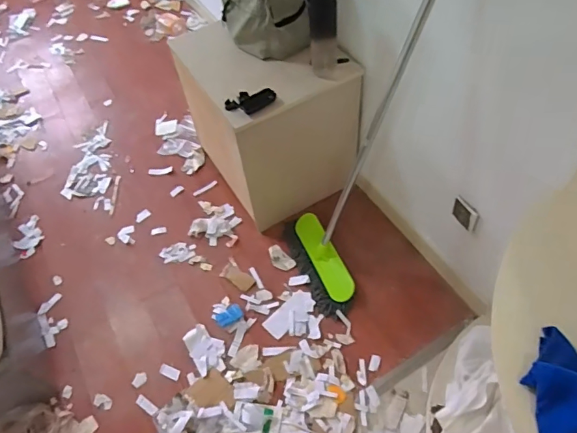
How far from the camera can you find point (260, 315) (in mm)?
1564

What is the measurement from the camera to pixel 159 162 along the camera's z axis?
2.098 meters

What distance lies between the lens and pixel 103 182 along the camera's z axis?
200.3 cm

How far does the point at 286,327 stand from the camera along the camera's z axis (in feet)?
5.009

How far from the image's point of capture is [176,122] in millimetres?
2177

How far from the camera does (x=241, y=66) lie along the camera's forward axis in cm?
157.4

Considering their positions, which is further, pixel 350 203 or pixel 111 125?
pixel 111 125

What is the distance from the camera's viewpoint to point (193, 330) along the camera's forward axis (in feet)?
5.095

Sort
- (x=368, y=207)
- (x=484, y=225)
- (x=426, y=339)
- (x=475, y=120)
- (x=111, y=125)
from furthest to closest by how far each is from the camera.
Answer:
(x=111, y=125) → (x=368, y=207) → (x=426, y=339) → (x=484, y=225) → (x=475, y=120)

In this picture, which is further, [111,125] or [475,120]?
[111,125]

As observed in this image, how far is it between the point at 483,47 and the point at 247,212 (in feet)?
3.276

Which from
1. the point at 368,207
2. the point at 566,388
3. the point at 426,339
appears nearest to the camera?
the point at 566,388

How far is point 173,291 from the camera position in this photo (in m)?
1.637

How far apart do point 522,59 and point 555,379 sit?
716 millimetres

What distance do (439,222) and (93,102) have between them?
181.3 cm

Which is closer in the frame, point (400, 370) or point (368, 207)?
point (400, 370)

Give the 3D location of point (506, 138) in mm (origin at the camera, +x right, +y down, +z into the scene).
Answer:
(545, -194, 1144)

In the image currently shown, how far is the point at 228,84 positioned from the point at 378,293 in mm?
891

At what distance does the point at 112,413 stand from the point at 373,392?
2.640 feet

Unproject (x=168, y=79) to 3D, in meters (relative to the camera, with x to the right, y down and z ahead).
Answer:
(-0.629, -0.722, 2.413)

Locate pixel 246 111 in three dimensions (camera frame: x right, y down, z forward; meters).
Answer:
(-0.122, -0.304, 1.333)

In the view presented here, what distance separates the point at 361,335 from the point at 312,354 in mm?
171

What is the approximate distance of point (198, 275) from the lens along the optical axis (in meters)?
1.680
